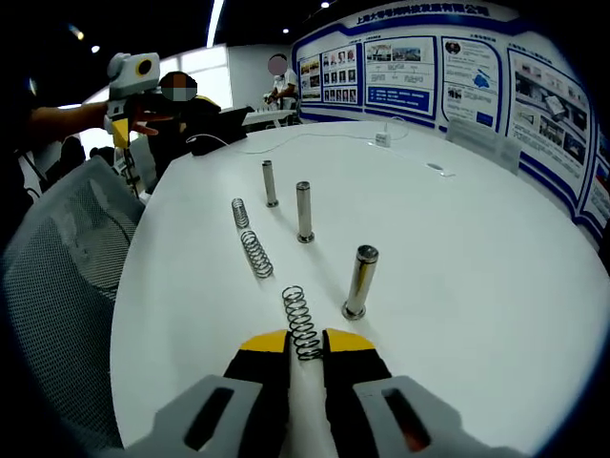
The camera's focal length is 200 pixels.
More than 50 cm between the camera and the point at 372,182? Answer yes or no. No.
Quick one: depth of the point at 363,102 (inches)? 94.8
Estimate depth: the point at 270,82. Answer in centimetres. 352.8
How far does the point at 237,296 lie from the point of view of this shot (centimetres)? 14.7
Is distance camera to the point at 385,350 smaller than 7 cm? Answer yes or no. No.
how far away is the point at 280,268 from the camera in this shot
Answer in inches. 6.7
